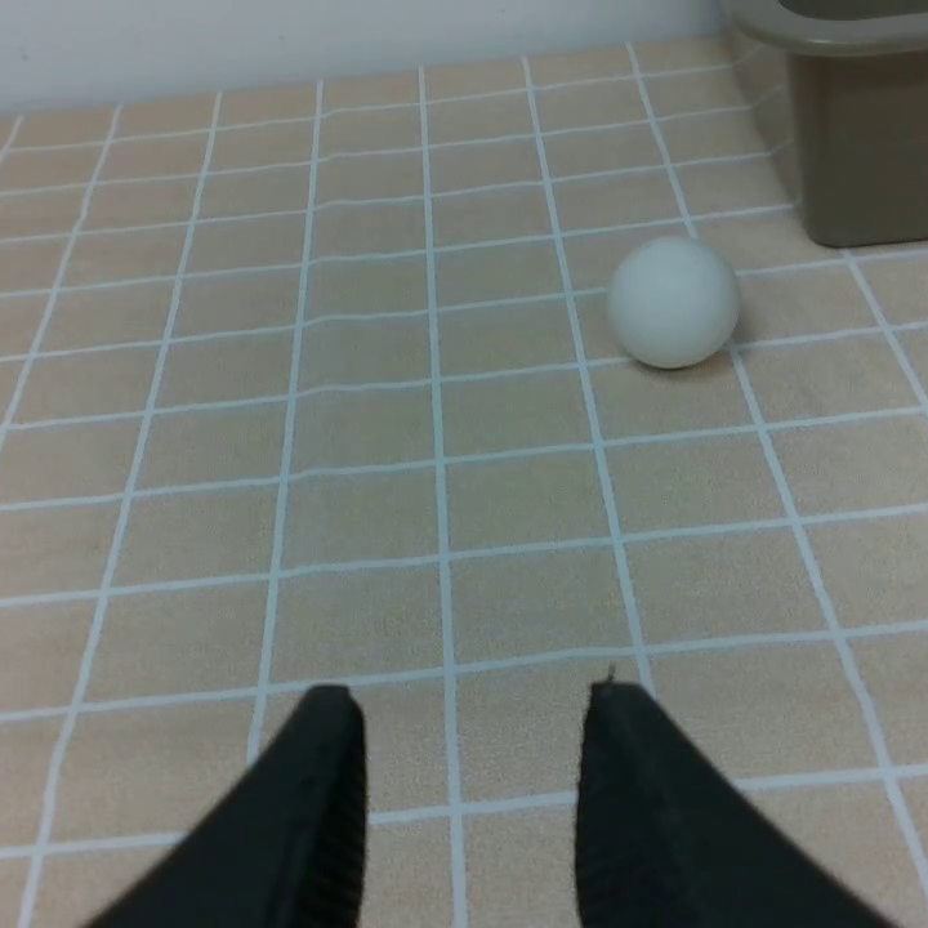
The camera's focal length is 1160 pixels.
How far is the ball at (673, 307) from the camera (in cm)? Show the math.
Actual size ≈ 4.0 cm
Edge pixels: (673, 236), (673, 369)
Size in pixels = 369 - 236 = 133 px
Distance = focal length * actual size / size in pixels = 1160 * 4.0 / 133 = 34.9 cm
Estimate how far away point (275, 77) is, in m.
0.553
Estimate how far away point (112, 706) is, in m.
0.298
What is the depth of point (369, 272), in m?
0.430
